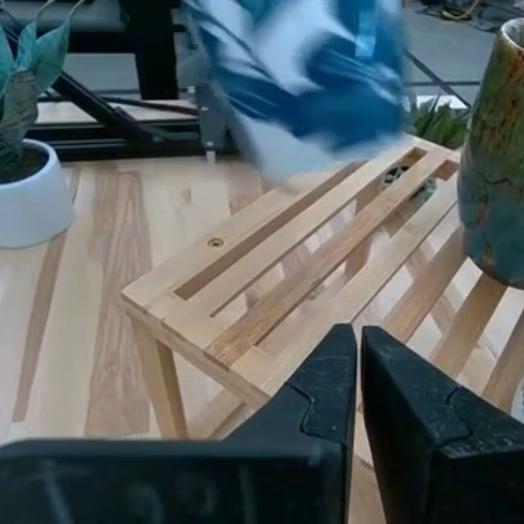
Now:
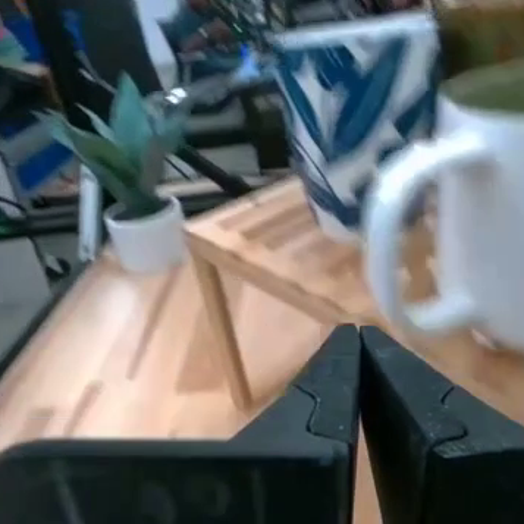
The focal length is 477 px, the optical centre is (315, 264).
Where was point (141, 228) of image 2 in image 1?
[4, 189]
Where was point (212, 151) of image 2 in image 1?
[75, 56]
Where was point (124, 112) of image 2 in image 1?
out of view
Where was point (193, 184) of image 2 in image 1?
[59, 109]
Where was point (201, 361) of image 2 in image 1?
[113, 388]
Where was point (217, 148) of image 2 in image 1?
[82, 55]
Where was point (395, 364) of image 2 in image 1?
on the gripper
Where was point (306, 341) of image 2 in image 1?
[240, 358]
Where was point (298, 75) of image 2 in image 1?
moved
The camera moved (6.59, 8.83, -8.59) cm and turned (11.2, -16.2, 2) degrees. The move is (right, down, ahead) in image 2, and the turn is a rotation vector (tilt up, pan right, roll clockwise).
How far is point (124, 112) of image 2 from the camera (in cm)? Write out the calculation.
In image 1: out of view, so can't triangulate
Depth by eye ~ 71.8 cm
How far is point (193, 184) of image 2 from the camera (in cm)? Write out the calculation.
In image 1: (59, 109)
Lens distortion: small
Without the rotation = (59, 109) rotated by (-11.2, 16.2, -2) degrees = (217, 223)
Shift in y = 223 - 184 = 39 px
Pixels from centre = 223 - 264 = -41 px
Depth = (focal length * move down - pixels from centre * move ahead) / shift = (477 * 8.83 - (-41) * (-8.59)) / 39 = (4211.91 - 352.19) / 39 = 3859.72 / 39 = 99.0 cm
